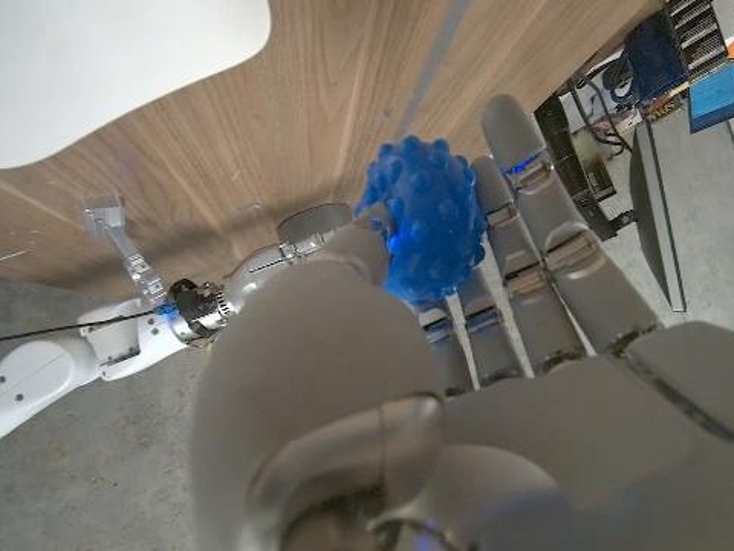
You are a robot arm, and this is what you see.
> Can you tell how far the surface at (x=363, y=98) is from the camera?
About 346 millimeters
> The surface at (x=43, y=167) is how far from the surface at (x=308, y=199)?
About 302 millimeters
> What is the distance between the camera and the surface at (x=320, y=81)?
About 304 millimeters
